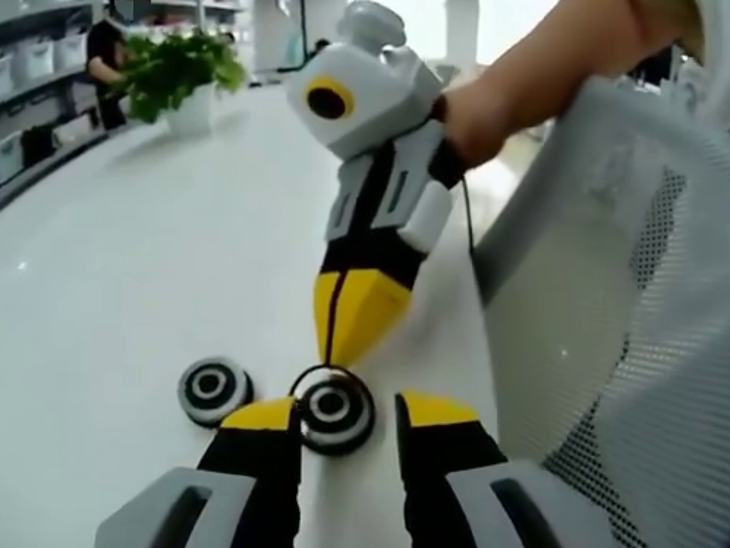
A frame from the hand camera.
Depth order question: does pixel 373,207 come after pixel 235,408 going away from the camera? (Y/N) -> Y
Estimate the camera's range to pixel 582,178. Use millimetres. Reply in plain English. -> Estimated at 197 millimetres.
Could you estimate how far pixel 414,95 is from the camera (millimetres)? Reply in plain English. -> 136 millimetres from the camera.
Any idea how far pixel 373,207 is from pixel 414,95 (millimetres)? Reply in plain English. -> It comes to 65 millimetres.
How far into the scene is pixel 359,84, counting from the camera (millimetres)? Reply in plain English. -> I'd estimate 135 millimetres.
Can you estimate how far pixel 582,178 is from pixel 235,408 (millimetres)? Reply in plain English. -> Somewhere around 287 millimetres.
